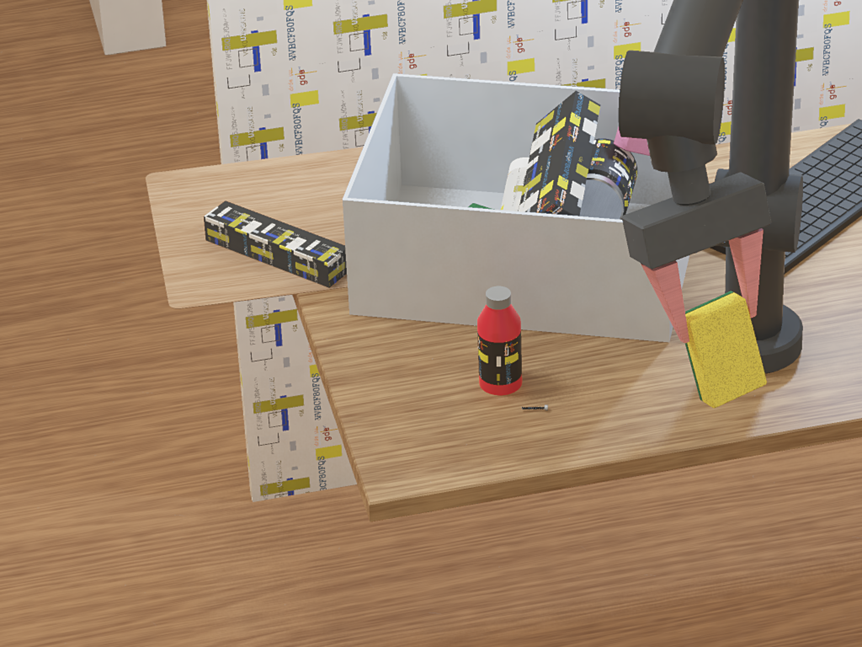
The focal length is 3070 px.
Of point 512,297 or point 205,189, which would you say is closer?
point 512,297

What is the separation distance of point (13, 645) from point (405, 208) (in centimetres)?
113.6

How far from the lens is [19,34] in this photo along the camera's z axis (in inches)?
233.63

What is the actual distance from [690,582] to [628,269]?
965mm

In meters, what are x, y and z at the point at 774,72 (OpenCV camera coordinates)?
(0.393, -0.287, 3.514)

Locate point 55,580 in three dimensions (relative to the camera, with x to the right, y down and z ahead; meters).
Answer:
(-0.562, 0.383, 4.597)

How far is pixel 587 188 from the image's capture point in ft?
12.520

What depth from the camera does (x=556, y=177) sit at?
12.207 feet

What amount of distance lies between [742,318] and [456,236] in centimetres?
53.5

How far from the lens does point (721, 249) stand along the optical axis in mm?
3898

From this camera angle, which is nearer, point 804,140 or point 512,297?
point 512,297

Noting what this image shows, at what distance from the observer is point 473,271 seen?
147.46 inches

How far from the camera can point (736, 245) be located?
3276 mm

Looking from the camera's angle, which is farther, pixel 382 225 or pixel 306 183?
pixel 306 183

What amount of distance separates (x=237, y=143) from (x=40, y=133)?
135.1 cm

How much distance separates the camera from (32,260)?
5296mm

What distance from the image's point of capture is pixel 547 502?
470.6 centimetres
